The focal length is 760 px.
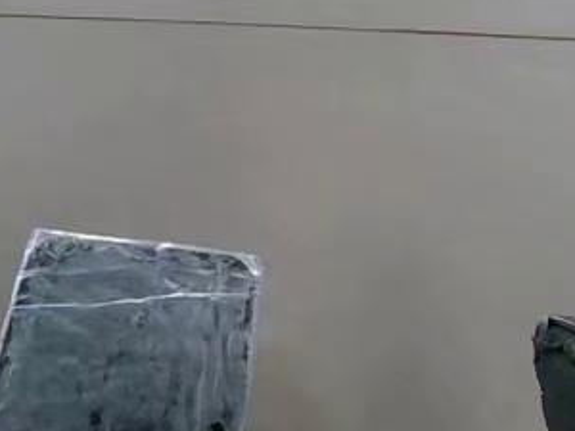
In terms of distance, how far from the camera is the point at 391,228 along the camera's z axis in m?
0.160

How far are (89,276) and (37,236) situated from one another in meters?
0.013

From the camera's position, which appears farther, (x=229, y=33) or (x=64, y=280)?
(x=229, y=33)

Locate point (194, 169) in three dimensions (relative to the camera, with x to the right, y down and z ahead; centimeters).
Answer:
(-2.0, -1.0, 16.7)

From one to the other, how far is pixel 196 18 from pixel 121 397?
0.397 feet

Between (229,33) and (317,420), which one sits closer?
(317,420)

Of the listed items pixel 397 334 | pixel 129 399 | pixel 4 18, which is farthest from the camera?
pixel 4 18

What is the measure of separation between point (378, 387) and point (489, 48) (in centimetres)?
11.1

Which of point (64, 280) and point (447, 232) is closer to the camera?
point (64, 280)

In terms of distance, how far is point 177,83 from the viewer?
0.185 meters

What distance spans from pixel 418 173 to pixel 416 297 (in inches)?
1.46

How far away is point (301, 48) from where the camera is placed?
0.200 m

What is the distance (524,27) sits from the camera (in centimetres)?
21.7

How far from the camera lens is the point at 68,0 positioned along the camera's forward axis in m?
0.200

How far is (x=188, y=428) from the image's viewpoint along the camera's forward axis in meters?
0.108

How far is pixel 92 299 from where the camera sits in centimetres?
12.0

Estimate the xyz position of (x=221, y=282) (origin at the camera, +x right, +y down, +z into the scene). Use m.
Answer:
(-0.011, 0.011, 0.125)

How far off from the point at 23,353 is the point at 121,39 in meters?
0.104

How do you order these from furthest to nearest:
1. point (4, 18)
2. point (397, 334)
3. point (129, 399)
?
point (4, 18) > point (397, 334) > point (129, 399)

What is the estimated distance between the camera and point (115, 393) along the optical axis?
11.0cm

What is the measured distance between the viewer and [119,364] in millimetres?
113

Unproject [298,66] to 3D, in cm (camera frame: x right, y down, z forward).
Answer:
(0.2, -3.7, 19.5)
